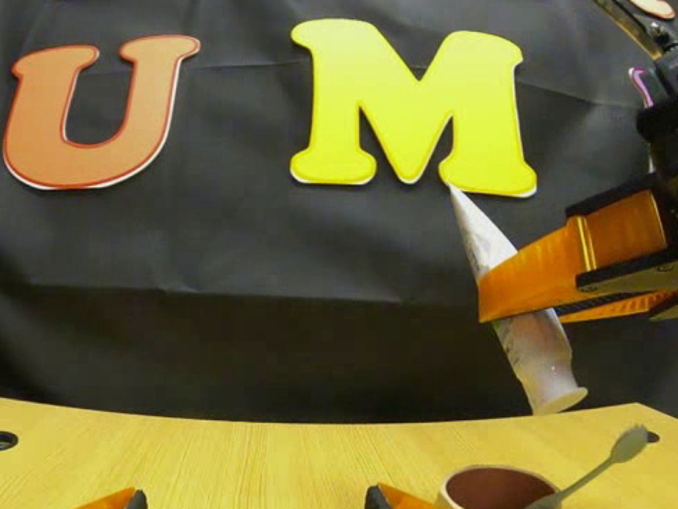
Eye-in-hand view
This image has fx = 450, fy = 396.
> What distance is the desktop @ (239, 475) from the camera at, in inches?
13.9
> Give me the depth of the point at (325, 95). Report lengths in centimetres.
56.1
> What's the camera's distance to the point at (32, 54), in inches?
20.1
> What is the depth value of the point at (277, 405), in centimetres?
52.6
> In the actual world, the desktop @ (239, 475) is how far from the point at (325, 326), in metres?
0.232
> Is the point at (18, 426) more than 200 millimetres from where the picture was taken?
yes
